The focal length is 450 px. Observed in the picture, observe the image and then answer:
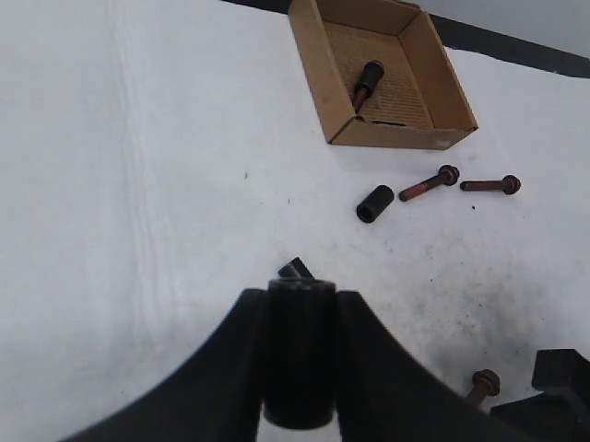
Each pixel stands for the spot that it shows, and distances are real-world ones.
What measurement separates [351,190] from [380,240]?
0.157 feet

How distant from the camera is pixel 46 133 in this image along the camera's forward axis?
11.03 inches

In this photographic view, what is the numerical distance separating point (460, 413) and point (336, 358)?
0.044 metres

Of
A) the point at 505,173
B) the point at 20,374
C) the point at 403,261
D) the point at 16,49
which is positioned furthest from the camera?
the point at 505,173

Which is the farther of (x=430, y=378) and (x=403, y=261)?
(x=403, y=261)

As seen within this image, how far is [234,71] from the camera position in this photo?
37.7 cm

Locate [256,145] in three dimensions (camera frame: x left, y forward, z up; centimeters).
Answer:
(3.0, 35.4, 4.4)

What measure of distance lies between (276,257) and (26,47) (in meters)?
0.214

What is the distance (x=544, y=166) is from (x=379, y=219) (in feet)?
0.935

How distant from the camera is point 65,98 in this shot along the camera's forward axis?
297 millimetres

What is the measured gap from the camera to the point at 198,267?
0.287m

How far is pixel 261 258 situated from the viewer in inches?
12.23

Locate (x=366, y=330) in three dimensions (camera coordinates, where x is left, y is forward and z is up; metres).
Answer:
(-0.014, 0.093, -0.026)

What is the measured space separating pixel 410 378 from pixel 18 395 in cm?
21.4

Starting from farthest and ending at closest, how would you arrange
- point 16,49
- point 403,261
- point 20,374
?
1. point 403,261
2. point 16,49
3. point 20,374

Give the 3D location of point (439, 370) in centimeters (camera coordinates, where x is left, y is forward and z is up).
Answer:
(-10.6, 33.8, -12.5)

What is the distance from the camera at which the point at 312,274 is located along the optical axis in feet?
1.023

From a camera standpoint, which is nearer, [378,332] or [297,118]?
[378,332]

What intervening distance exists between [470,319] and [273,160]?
0.208 metres

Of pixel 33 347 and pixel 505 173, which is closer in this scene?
pixel 33 347

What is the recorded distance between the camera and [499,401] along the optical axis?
35.1 cm

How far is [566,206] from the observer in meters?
0.525

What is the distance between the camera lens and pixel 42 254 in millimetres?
249
